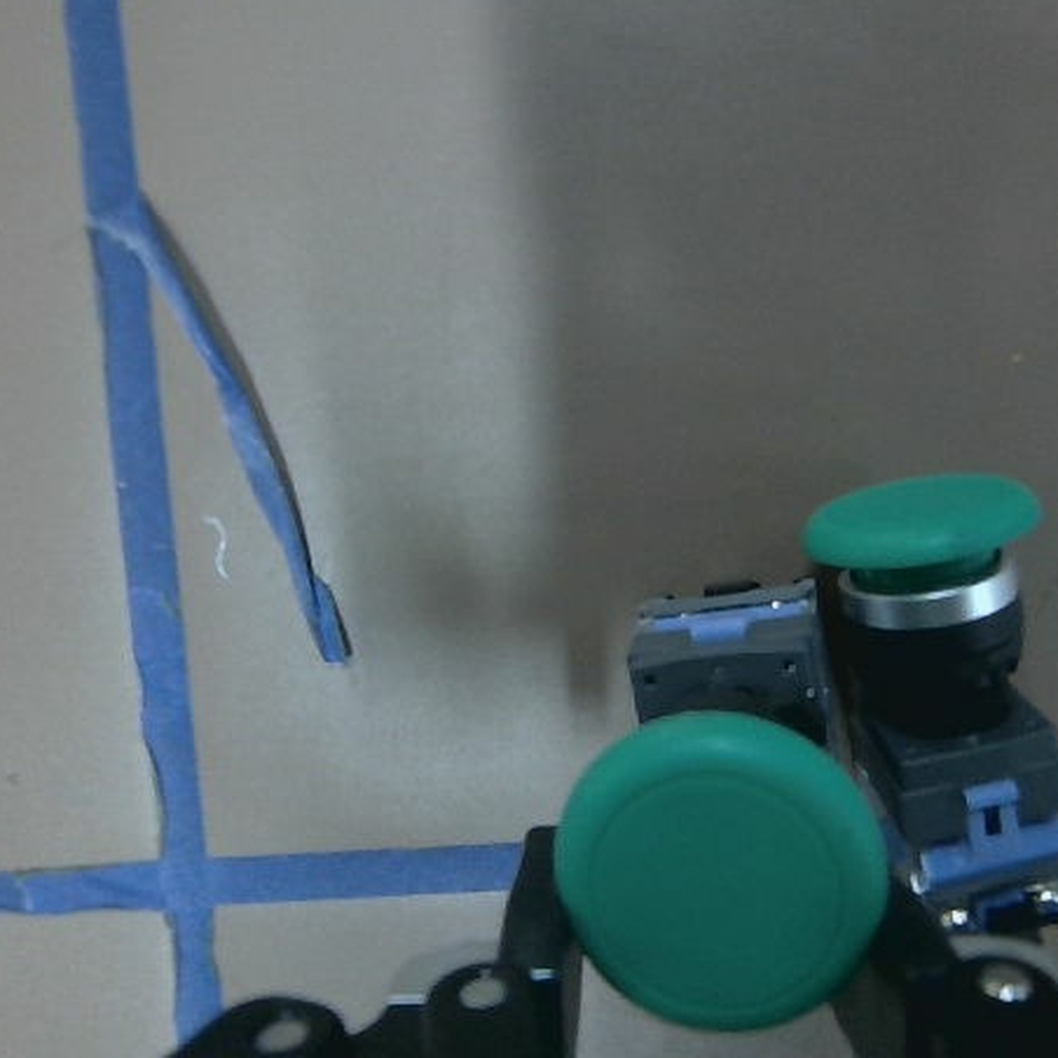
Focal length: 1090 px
(1) Turning the camera which way, right or left, would fail to move the green button at (717, 846) toward the centre of the frame?
Solution: left
(2) Which side of the green cap at (921, 532) would you tap to send it away from the middle of the picture, right or left?
Solution: left
(3) Is the horizontal gap from the green cap at (921, 532) to the right edge bigger than half the image width?
Solution: no
